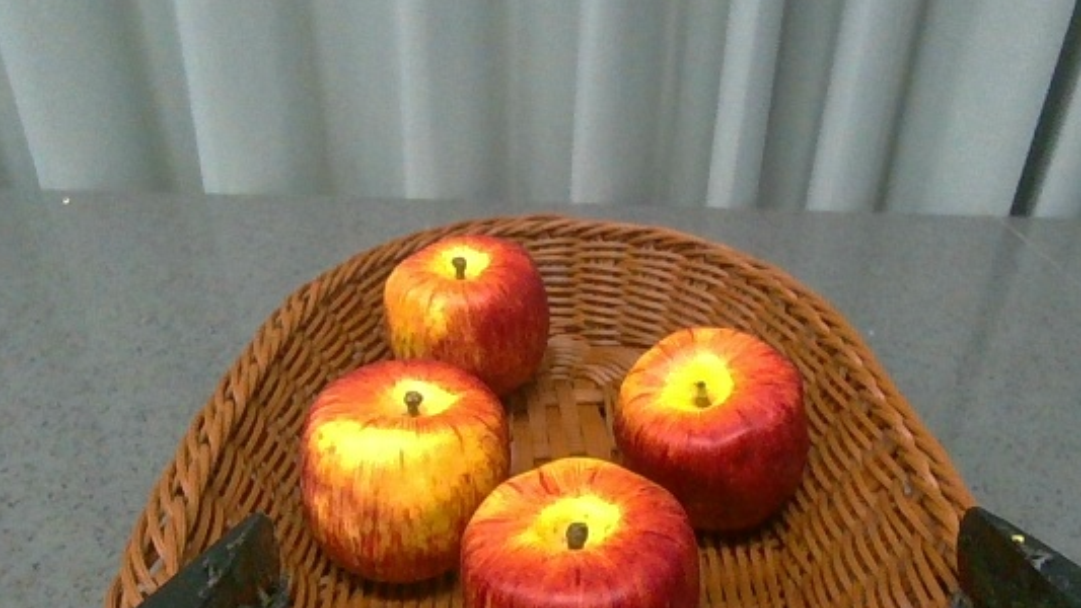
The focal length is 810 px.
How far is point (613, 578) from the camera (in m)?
0.20
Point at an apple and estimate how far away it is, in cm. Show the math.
Location: (579, 554)
Endpoints: (463, 597), (698, 597)
Apparent size = 698 - 463 = 235 px
Real size ≈ 6.3 cm
Distance = focal length * real size / apparent size = 810 * 6.3 / 235 = 21.7 cm
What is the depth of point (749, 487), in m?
0.27
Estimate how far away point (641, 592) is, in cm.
20.0
